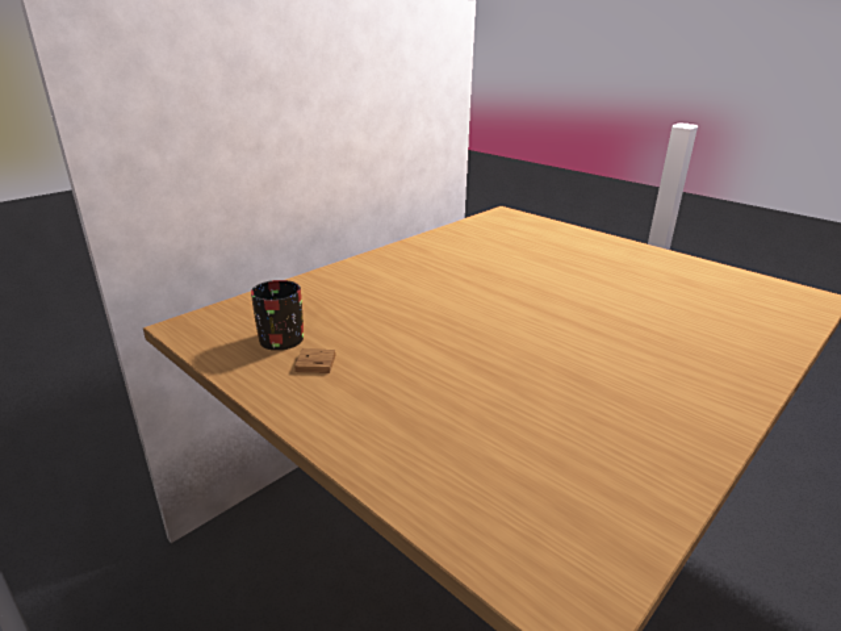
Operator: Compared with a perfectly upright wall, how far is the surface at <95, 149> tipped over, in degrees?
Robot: 0
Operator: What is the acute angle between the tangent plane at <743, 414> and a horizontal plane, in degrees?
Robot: 0
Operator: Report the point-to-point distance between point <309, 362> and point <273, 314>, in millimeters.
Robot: 109
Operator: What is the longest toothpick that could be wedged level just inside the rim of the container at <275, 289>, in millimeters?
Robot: 82
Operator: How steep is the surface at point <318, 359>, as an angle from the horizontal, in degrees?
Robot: 1
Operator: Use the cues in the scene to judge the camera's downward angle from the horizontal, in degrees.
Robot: 28
